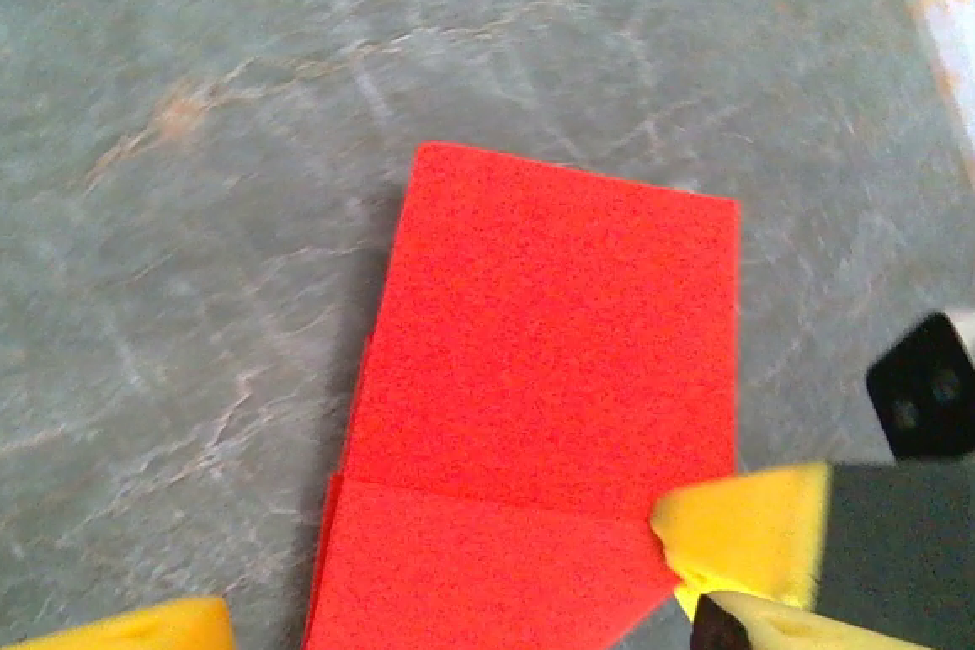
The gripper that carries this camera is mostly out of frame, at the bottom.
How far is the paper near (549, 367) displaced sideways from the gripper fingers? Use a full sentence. The sideways correction needed to align the end effector with the paper near (549, 367) is 0.024 metres to the right.
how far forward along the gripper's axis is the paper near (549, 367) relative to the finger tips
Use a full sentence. Looking down the gripper's axis, the fingertips are behind the paper near (549, 367) by 0.092 metres.
